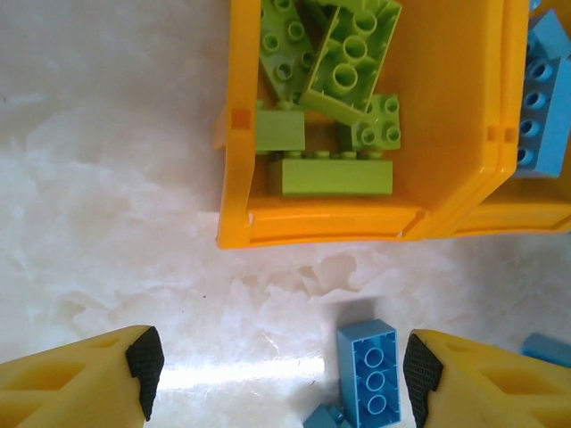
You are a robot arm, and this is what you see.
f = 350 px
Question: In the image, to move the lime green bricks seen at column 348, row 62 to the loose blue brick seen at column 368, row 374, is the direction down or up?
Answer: down

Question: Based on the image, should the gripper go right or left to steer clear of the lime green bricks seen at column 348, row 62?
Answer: left

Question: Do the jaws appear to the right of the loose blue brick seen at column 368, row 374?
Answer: No.

